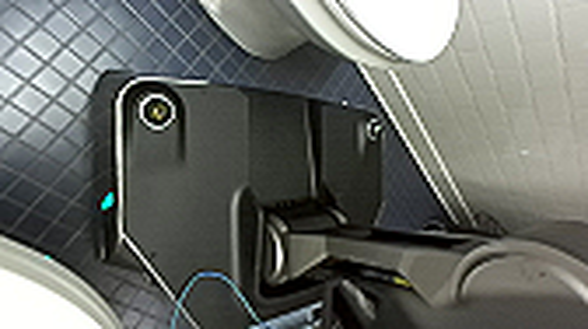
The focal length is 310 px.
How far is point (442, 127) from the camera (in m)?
1.225
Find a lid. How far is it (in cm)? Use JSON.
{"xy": [407, 26], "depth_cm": 56.2}
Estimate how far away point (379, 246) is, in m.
0.408
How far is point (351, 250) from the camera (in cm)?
44.4
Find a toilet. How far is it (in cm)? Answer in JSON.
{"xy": [383, 33], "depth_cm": 52.4}
